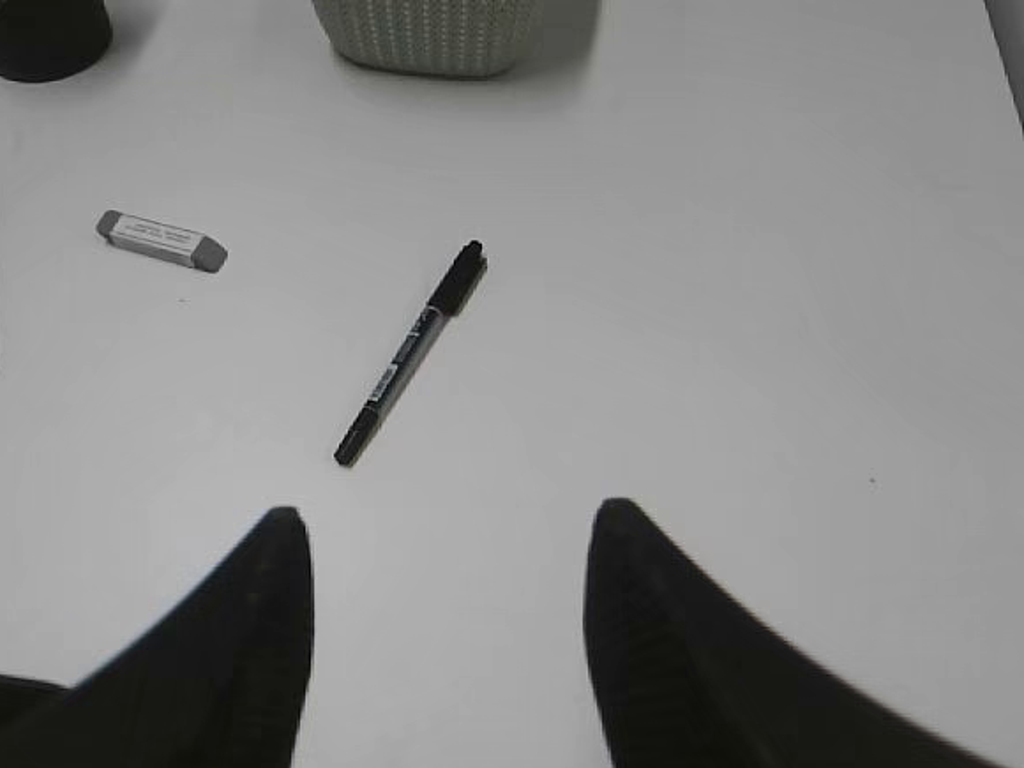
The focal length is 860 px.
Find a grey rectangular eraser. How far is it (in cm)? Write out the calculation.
Location: (159, 240)
Endpoints: (97, 224), (227, 259)
Apparent size = sqrt((227 - 97)^2 + (259 - 224)^2) = 135 px
True size ≈ 6.7 cm
Distance = focal length * true size / apparent size = 860 * 6.7 / 135 = 42.7 cm
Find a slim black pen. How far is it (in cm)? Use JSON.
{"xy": [408, 353], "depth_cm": 40.8}
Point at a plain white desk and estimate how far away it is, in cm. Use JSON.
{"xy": [744, 316], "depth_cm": 43.4}
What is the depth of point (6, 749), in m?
0.067
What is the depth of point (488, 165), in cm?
48.6
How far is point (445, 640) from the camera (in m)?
0.348
